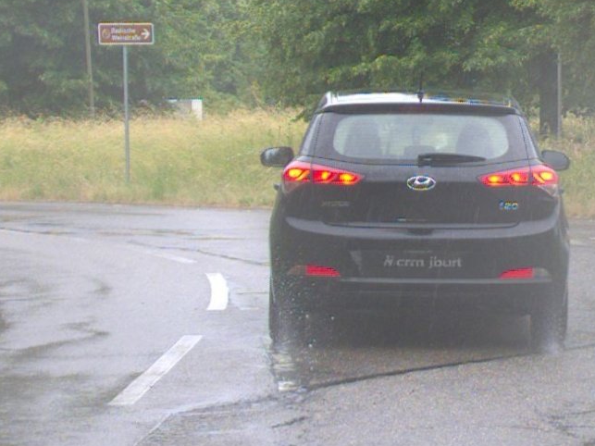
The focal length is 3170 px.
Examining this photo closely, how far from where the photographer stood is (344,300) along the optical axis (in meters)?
17.4

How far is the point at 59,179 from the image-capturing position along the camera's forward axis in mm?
49850

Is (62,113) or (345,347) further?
(62,113)

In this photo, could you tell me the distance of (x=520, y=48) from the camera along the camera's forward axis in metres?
47.7

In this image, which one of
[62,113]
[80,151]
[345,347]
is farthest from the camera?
[62,113]

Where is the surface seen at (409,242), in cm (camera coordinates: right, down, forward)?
(61, 11, 1724)

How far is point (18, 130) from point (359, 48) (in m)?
11.1

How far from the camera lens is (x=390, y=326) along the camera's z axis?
57.0ft

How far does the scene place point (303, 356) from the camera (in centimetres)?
1738

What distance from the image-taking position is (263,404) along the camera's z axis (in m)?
15.4

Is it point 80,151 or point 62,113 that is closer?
point 80,151

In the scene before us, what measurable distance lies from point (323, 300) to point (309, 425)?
307 centimetres

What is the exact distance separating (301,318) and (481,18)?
31.3 metres

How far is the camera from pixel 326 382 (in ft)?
54.4

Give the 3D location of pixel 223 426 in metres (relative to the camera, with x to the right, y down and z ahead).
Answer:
(-0.33, 0.91, 14.44)

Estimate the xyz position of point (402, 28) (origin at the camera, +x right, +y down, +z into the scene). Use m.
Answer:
(1.62, -2.99, 48.94)

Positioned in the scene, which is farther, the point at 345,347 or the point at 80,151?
the point at 80,151

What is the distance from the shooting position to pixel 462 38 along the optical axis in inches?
1941

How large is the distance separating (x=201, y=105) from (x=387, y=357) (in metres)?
51.3

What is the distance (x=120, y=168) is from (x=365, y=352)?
104ft

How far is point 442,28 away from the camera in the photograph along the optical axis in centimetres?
4835

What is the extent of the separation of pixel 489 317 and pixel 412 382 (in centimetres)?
149

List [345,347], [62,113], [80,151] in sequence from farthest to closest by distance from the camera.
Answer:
[62,113], [80,151], [345,347]
